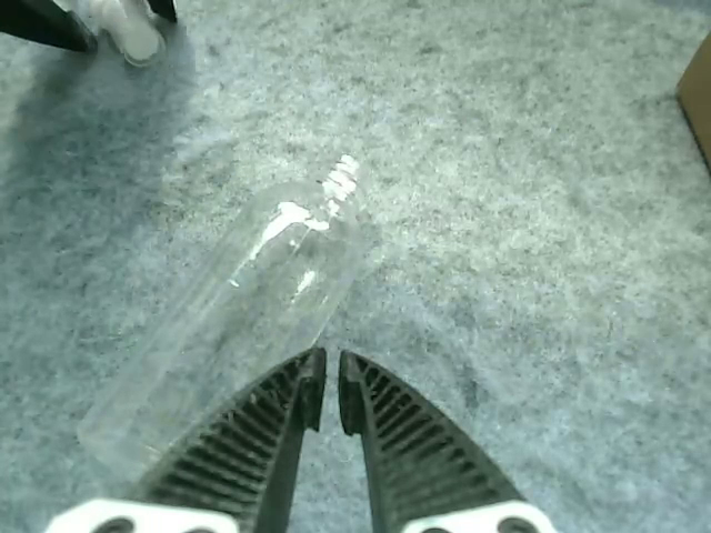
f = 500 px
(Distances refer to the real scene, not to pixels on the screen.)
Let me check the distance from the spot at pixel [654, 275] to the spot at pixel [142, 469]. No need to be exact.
18 centimeters.
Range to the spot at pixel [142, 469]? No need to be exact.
16 centimeters.
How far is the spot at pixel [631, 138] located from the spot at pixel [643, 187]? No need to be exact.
2 centimeters.
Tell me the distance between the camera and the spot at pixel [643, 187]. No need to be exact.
18 centimeters.
